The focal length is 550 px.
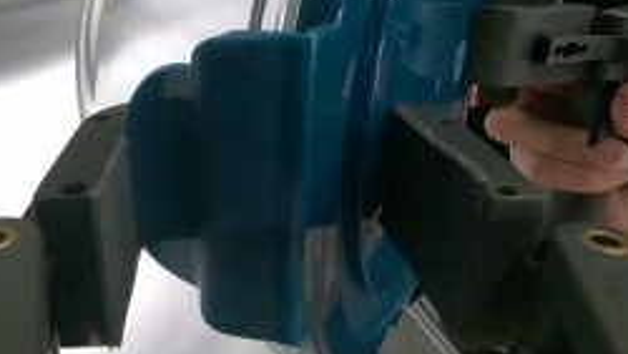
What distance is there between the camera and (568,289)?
7.3 cm

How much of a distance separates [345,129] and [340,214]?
1.8cm

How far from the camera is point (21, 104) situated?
27.0cm

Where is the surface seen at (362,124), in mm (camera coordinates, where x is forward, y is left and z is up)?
(103, -9, 10)

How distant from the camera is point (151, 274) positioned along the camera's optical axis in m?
0.276

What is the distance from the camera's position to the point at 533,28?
17.3 cm

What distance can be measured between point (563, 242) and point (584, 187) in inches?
8.03

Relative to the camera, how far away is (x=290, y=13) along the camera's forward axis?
9.7cm

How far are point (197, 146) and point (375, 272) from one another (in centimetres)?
6.0

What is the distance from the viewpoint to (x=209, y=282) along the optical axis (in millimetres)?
102

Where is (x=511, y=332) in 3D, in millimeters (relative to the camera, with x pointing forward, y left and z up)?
(90, -30, -24)

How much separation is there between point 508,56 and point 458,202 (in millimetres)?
95

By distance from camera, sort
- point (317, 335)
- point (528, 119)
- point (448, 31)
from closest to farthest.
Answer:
1. point (317, 335)
2. point (448, 31)
3. point (528, 119)

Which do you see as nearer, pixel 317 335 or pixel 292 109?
pixel 292 109

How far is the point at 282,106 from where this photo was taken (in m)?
0.090

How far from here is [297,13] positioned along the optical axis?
0.316ft

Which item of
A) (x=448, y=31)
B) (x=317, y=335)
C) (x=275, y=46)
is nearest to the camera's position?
(x=275, y=46)

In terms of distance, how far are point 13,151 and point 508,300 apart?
0.805 ft

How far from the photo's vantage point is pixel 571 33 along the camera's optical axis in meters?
0.181

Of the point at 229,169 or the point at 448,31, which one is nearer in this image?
the point at 229,169

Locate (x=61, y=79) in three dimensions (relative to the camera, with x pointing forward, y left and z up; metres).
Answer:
(0.297, 0.146, 0.057)

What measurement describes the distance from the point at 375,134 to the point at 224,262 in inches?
1.51
